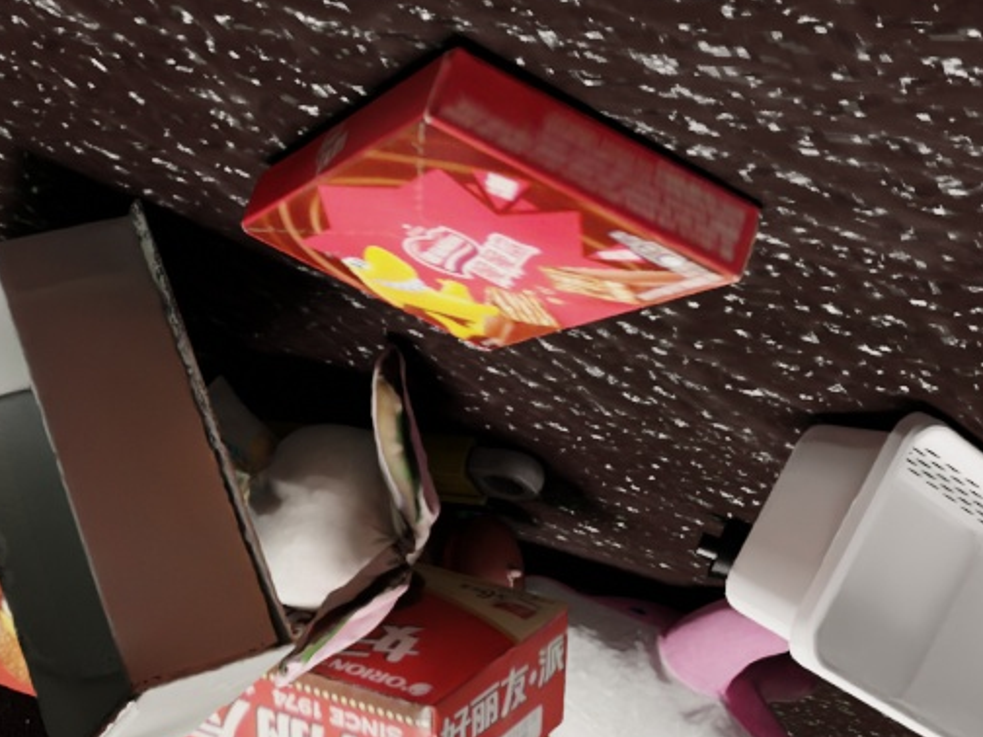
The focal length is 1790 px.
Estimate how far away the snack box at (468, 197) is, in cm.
47.2
